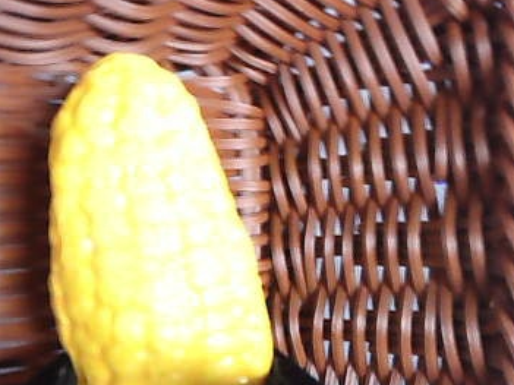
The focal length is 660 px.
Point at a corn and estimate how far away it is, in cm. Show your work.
Location: (154, 280)
Endpoints: (62, 344), (266, 310)
Apparent size = sqrt((266 - 62)^2 + (344 - 310)^2) = 207 px
Actual size ≈ 3.8 cm
Distance = focal length * actual size / apparent size = 660 * 3.8 / 207 = 12.1 cm
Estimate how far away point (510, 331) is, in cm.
14.8
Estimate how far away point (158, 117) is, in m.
0.122
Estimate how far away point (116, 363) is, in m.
0.117
